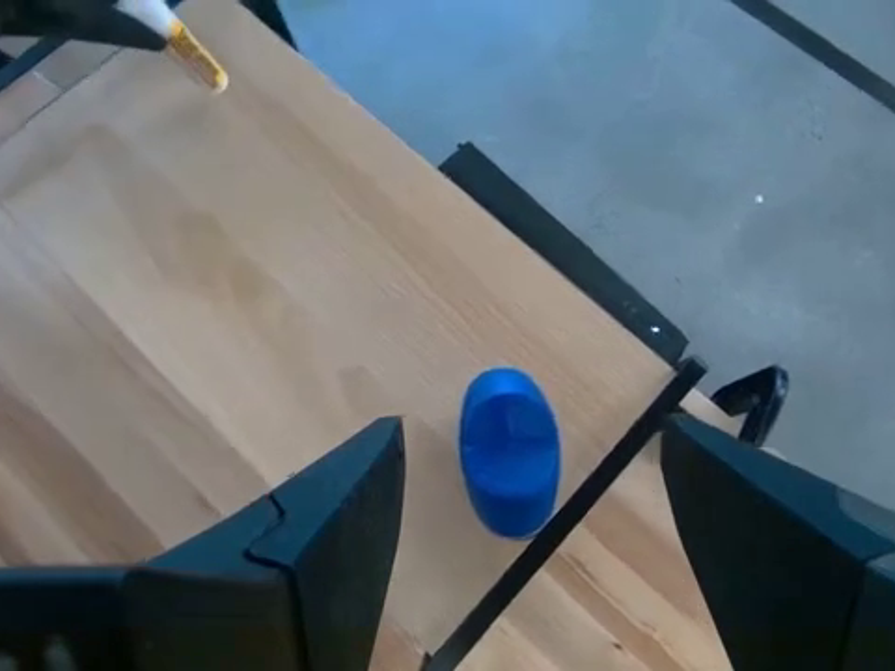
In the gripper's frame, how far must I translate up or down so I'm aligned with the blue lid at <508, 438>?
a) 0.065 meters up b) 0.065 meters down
b)
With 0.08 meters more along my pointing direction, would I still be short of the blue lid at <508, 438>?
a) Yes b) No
a)
